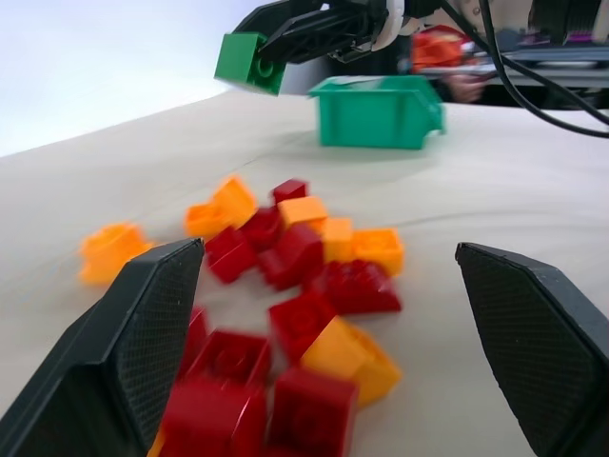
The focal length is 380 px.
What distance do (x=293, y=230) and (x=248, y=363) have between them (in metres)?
0.111

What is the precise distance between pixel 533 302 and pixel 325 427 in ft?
0.327

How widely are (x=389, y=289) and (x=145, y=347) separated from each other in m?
0.186

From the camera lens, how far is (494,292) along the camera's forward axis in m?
0.086

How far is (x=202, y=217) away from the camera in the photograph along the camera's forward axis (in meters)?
0.320

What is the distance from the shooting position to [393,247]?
0.263 meters

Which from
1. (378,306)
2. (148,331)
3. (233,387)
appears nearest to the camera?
(148,331)

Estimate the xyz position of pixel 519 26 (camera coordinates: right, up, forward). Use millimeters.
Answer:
(154, 147, 267)

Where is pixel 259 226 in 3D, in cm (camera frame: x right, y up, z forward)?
(-3.5, 0.3, 29.1)

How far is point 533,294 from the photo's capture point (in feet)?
0.235

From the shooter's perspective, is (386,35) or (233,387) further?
(386,35)

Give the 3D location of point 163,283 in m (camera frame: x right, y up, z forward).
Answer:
(-0.028, -0.011, 0.075)

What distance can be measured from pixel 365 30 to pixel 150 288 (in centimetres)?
25.1

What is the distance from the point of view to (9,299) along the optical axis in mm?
265

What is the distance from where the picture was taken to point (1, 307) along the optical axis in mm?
257

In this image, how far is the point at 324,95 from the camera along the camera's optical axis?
505 mm

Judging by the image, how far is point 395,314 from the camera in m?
0.238

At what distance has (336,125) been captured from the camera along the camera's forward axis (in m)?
0.520

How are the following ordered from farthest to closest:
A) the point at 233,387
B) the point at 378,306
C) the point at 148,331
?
the point at 378,306
the point at 233,387
the point at 148,331

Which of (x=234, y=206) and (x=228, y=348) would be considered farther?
(x=234, y=206)

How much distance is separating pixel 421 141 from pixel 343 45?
0.890 feet

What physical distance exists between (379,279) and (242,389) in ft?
0.390

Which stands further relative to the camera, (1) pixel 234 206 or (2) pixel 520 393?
(1) pixel 234 206
